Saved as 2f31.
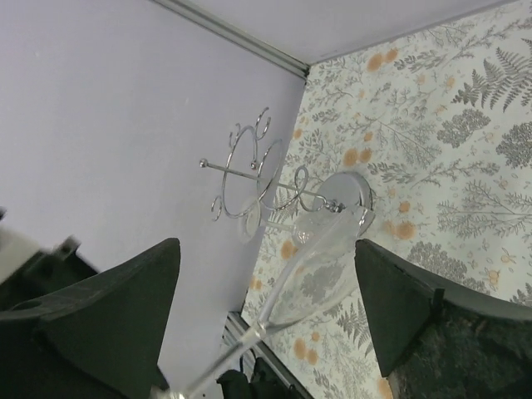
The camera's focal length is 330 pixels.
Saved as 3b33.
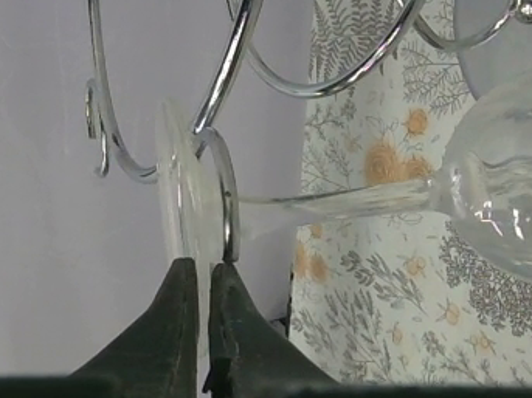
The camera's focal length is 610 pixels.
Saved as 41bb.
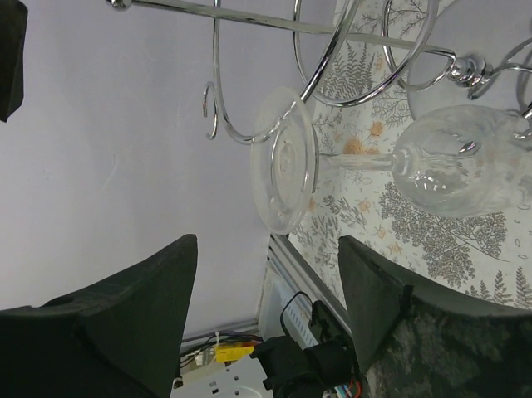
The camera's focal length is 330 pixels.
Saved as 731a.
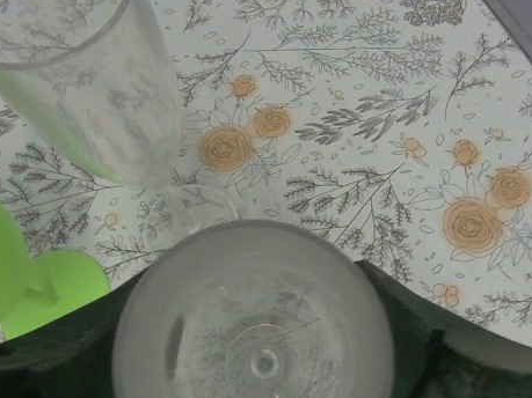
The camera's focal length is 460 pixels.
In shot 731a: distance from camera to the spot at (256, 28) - 15.0 inches.
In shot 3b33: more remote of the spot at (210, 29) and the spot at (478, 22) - The spot at (210, 29).
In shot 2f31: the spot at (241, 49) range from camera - 32.9 inches.
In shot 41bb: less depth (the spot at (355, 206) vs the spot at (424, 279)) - The spot at (424, 279).
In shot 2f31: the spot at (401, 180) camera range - 21.7 inches.
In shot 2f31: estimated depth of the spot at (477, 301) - 2.9 inches.
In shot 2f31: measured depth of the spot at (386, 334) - 4.3 inches.
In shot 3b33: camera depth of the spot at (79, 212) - 22.8 inches.
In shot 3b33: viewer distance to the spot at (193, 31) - 22.2 inches.
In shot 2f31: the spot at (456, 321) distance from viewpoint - 2.7 inches.
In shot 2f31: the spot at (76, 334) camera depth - 2.7 inches.
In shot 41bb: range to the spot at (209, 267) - 27.9 inches.
